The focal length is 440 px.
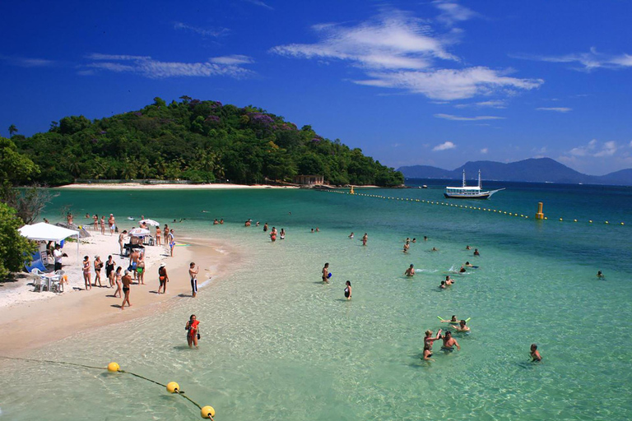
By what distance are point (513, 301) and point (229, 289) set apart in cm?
1153

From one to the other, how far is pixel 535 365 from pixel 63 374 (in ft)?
39.6

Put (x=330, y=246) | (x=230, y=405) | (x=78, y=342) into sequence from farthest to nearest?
1. (x=330, y=246)
2. (x=78, y=342)
3. (x=230, y=405)

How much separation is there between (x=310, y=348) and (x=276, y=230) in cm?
2445

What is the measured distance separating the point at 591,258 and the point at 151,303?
83.4 ft

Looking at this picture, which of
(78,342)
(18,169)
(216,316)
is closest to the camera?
(78,342)

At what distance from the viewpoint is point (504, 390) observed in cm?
1055

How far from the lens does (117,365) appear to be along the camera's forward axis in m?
10.8

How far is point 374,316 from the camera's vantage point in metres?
15.2

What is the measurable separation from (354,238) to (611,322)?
66.0ft

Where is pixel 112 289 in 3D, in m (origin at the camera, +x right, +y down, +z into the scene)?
(-8.03, 3.13, 17.23)

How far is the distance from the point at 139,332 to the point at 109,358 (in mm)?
1695

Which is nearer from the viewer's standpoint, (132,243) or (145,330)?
(145,330)

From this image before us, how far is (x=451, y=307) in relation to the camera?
54.0ft

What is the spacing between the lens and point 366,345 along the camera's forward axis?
12.8 meters

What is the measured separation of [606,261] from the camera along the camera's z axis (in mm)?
26172

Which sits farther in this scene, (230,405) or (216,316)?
(216,316)

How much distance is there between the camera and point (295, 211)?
54.4m

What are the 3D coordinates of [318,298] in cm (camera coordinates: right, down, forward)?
(8, 348, 1719)

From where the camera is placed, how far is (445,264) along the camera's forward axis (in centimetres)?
2425

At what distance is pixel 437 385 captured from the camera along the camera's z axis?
10734mm

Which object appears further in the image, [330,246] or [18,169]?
[330,246]

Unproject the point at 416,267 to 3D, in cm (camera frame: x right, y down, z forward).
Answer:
(534, 303, 2316)
